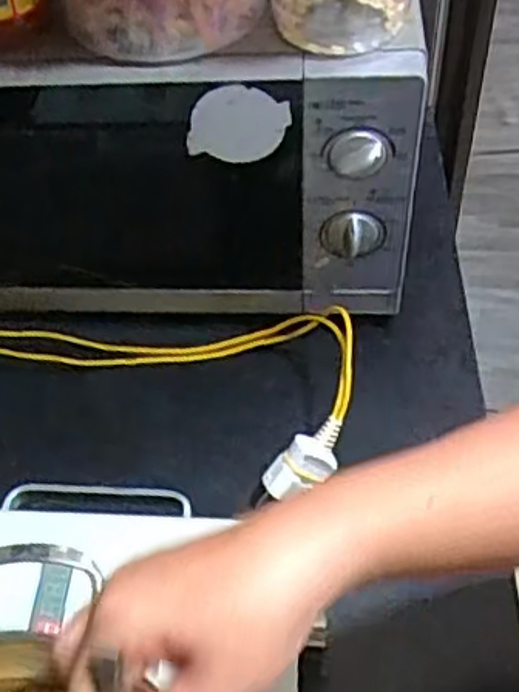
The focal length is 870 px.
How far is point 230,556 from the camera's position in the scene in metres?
0.348

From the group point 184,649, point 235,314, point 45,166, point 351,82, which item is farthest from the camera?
point 235,314

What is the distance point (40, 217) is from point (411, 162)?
0.310 m

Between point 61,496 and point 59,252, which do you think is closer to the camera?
point 61,496

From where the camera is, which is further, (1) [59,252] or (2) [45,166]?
(1) [59,252]

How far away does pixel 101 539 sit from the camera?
57.1cm

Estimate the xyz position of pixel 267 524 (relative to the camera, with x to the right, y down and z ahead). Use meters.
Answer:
(0.003, 0.073, 0.360)

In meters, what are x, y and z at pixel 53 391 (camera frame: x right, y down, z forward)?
(-0.165, 0.036, 0.687)

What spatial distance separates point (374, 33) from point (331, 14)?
4.4 cm

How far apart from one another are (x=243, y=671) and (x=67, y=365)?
0.436 meters

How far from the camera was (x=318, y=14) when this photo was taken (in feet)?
1.944

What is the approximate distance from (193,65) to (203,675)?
38.6 centimetres

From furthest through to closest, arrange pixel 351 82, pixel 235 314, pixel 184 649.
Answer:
pixel 235 314 → pixel 351 82 → pixel 184 649

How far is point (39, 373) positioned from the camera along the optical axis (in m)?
0.704

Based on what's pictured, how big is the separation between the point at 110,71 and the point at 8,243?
0.231 m

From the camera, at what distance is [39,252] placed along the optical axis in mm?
752

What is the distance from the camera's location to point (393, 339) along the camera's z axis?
733mm

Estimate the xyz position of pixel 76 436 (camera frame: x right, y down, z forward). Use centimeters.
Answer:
(-14.1, 6.9, 66.2)

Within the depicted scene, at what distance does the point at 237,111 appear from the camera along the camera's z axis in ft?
1.899

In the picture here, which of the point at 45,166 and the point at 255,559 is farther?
the point at 45,166

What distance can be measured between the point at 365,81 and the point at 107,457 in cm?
33.2

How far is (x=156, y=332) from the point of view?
2.457 ft

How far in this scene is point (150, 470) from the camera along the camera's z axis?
660 mm
